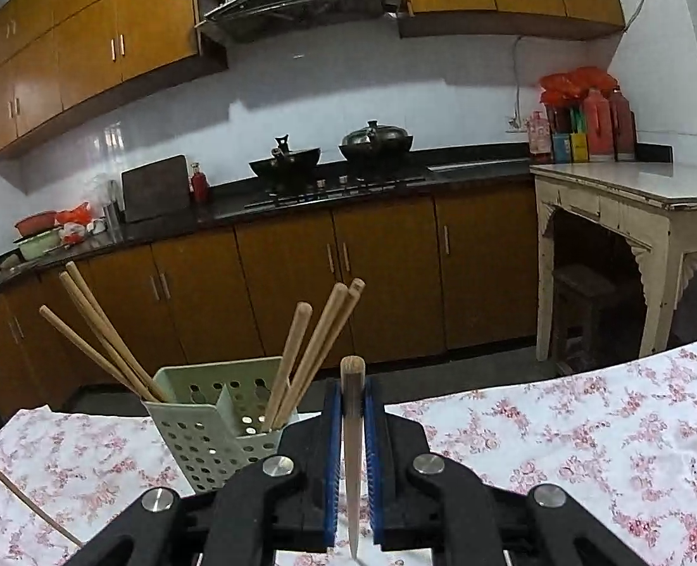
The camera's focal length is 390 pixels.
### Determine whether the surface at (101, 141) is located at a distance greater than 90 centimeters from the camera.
Yes

